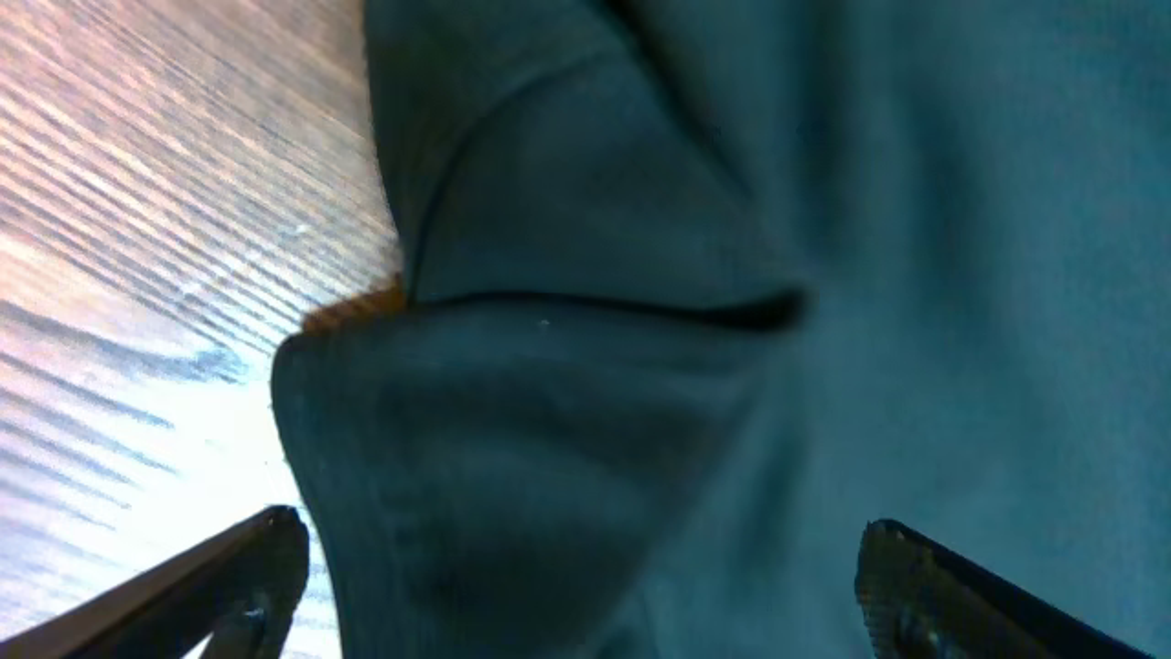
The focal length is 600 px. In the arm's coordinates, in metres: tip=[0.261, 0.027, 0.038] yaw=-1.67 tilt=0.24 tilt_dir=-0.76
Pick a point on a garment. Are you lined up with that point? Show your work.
Garment: at (782, 220)
Going straight down, the gripper lands at: (552, 414)
Error right in the picture ≈ 0.055 m
Error up in the picture ≈ 0.046 m
Picture right, in the arm's axes = (cos(yaw), sin(yaw)) = (cos(-1.67), sin(-1.67)) = (-0.099, -0.995)
Picture up, in the arm's axes = (-sin(yaw), cos(yaw)) = (0.995, -0.099)
Move = error right × picture right + error up × picture up = 0.055 × (-0.099, -0.995) + 0.046 × (0.995, -0.099) = (0.040, -0.059) m
Goal = tip + move = (0.261, 0.027) + (0.040, -0.059) = (0.301, -0.032) m
Distance to move = √(0.040² + (-0.059)²) = 0.071 m
Lined up (within 0.02 m)? 0.071 ≥ 0.02, so no
